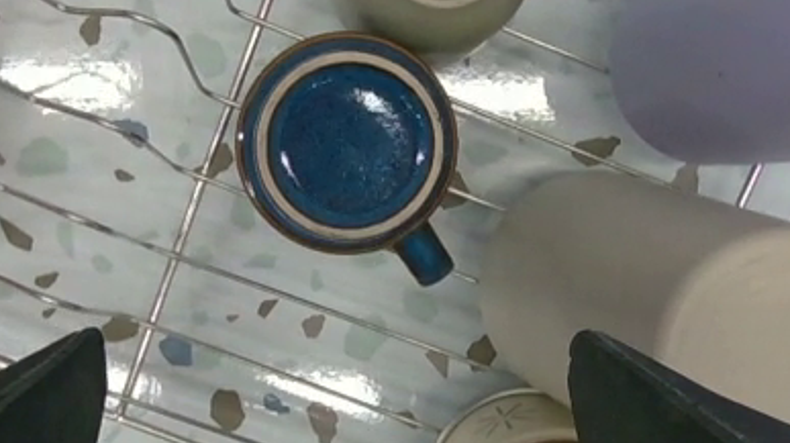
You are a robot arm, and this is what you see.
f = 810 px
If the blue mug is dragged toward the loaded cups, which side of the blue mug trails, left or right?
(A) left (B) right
(A)
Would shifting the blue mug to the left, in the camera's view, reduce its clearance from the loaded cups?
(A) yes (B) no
(B)
